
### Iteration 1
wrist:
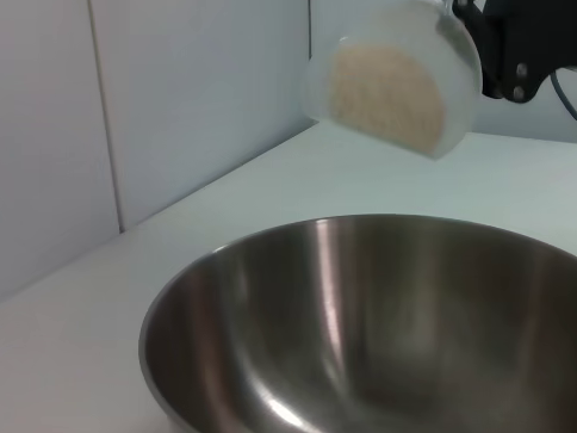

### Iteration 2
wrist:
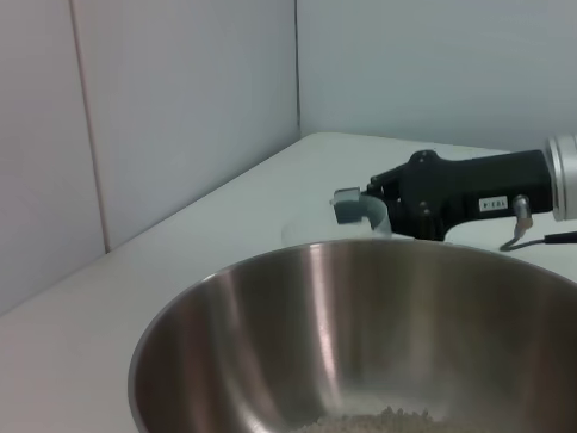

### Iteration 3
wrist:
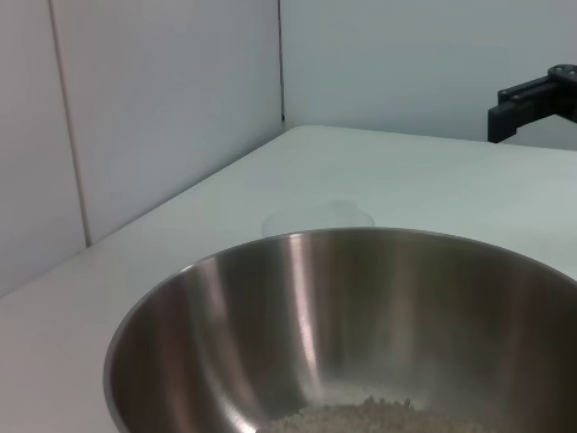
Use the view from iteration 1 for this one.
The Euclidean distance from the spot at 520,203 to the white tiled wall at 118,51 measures fifteen inches.
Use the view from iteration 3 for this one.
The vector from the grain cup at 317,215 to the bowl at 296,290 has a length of ten inches.
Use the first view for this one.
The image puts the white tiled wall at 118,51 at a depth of twenty-three inches.
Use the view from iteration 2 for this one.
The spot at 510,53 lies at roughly thirty-two inches from the camera.
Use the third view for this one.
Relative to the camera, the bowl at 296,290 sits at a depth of sixteen inches.
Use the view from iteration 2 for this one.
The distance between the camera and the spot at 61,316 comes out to twenty inches.
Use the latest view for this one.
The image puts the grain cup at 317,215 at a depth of twenty-six inches.
